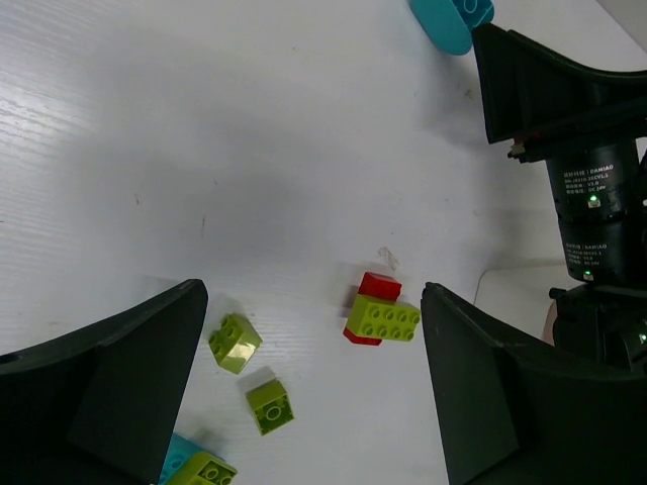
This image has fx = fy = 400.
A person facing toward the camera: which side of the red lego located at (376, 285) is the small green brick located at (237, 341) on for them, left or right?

right

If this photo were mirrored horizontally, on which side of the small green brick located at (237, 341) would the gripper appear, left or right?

left

